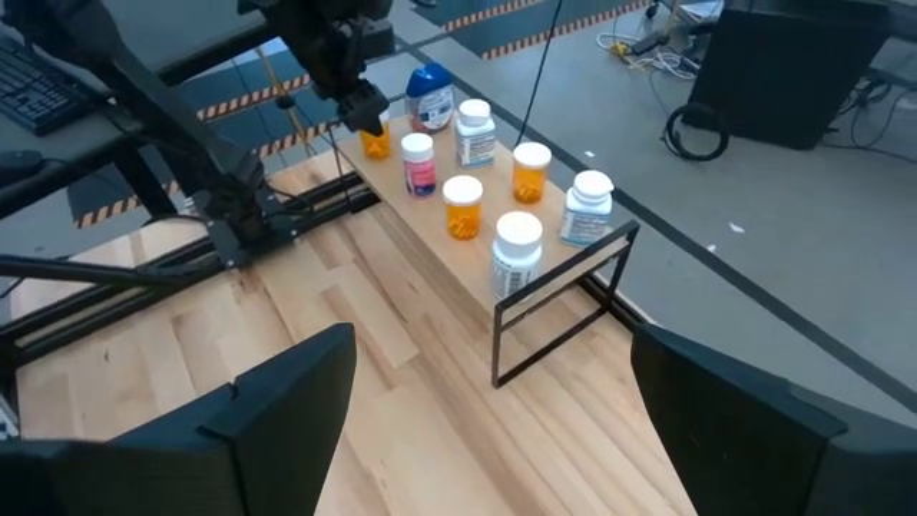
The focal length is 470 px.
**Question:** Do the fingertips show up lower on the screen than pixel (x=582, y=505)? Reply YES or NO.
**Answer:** NO

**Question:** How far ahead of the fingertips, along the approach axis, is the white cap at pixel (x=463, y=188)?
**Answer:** roughly 429 mm

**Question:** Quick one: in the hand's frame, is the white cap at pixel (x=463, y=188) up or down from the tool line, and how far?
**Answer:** 55 mm down

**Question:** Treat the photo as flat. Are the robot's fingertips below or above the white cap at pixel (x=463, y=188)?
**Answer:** below

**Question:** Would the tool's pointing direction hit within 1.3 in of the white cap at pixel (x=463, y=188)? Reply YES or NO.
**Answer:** NO

